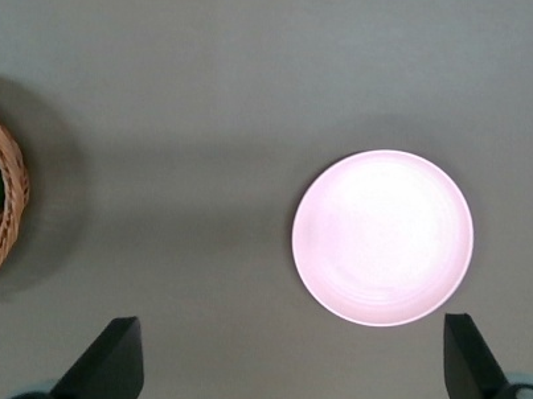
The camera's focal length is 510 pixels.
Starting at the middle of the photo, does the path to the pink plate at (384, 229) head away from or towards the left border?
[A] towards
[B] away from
B
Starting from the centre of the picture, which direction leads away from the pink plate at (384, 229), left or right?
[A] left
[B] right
A
